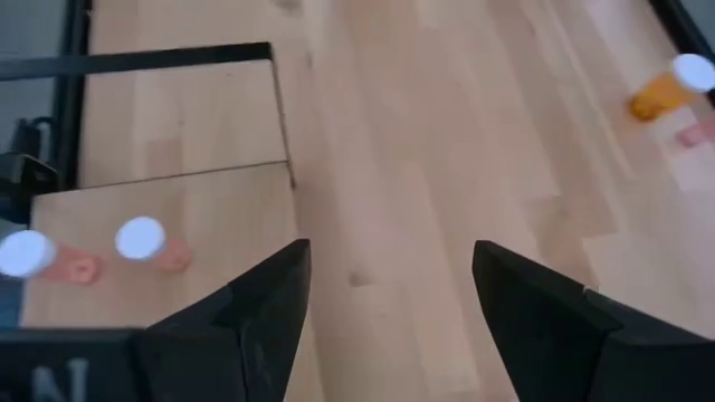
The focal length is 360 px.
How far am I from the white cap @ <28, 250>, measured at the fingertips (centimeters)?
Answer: ~22.4 centimeters
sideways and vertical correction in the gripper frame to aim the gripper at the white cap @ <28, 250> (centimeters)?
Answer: left 20.1 centimeters, then down 4.4 centimeters
